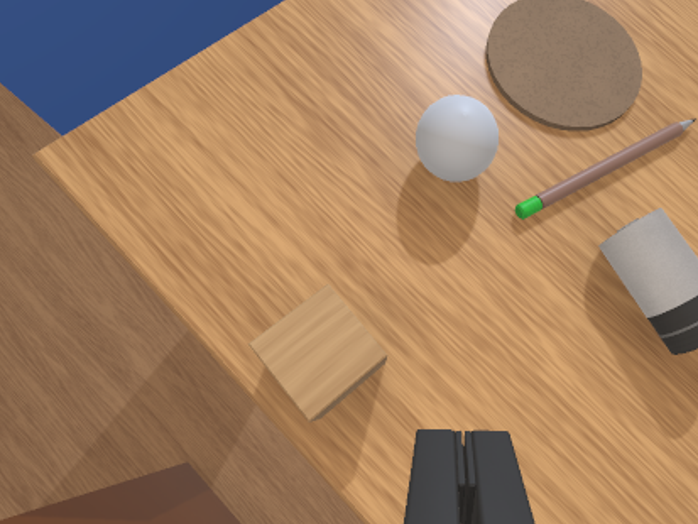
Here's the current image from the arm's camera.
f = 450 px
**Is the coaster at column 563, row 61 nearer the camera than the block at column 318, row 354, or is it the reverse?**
block

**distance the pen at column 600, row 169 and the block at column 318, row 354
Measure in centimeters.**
17.0

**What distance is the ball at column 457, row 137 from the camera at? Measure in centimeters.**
19.1

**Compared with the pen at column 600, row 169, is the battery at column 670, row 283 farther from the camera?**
No

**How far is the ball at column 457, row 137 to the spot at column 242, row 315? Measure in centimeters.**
12.3

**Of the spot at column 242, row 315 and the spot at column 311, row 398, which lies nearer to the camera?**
spot at column 311, row 398

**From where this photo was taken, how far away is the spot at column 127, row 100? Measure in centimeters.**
24.7

